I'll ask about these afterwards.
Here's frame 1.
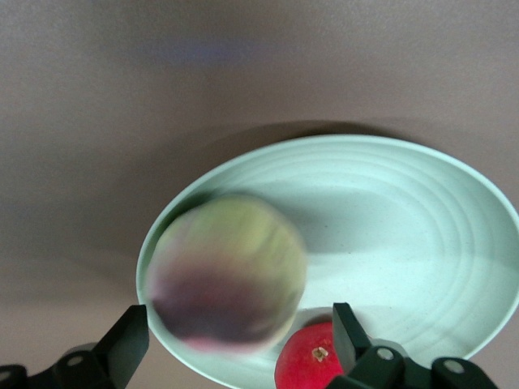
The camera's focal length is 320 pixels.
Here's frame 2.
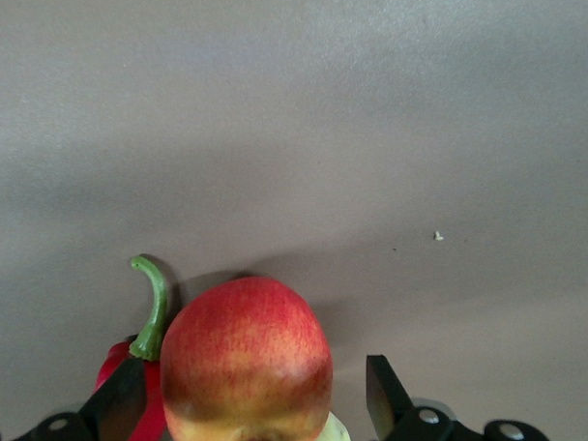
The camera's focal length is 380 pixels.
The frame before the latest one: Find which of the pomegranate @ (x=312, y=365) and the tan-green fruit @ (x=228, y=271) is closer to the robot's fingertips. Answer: tan-green fruit
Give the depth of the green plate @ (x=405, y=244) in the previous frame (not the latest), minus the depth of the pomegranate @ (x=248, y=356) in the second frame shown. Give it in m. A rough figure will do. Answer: 0.05
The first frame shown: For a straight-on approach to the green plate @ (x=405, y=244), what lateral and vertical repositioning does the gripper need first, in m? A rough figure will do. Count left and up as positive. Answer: -0.10, 0.03
